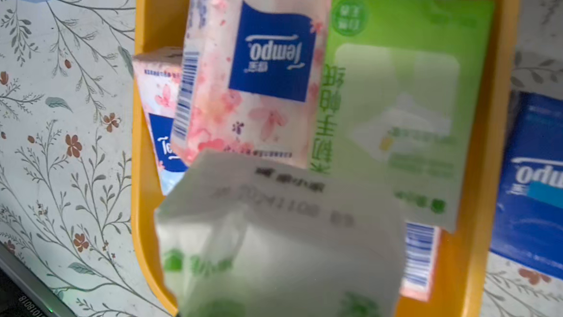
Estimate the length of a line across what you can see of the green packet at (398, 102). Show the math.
Real size ≈ 5.0 cm
Opposite edges: (321, 89), (474, 116)
Size in the image = √((474 − 321)² + (116 − 89)²) = 155 px
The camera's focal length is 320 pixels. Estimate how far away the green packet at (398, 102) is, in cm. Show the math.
Distance from the camera = focal length × real size ÷ size in the image = 320 × 5.0 ÷ 155 = 10.3 cm
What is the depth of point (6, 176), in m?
0.300
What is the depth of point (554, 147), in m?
0.143
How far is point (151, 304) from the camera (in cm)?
25.4
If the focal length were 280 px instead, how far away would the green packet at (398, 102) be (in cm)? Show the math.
Distance from the camera = focal length × real size ÷ size in the image = 280 × 5.0 ÷ 155 = 9.0 cm
